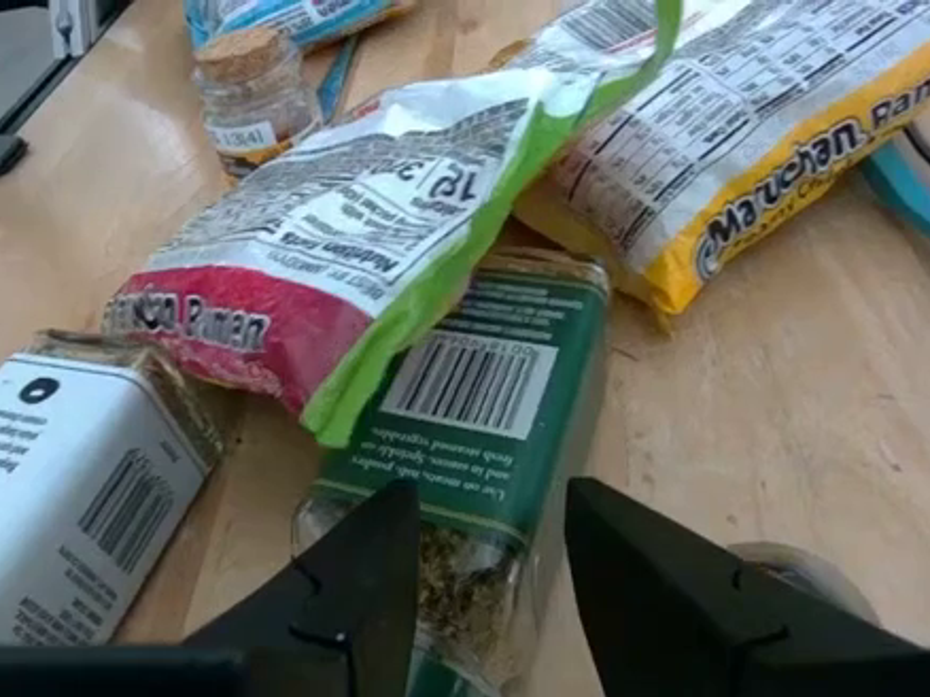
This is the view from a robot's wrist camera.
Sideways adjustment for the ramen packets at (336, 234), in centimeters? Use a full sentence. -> Centering the tool tip on the ramen packets at (336, 234) calls for a sideways translation of 2.7 centimeters left.
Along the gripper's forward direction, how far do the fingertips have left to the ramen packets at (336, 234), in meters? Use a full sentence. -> Projected onto the approach axis, the distance from the fingertips to the ramen packets at (336, 234) comes to 0.035 meters.
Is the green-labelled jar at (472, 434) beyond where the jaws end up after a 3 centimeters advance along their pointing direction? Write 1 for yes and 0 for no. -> 0
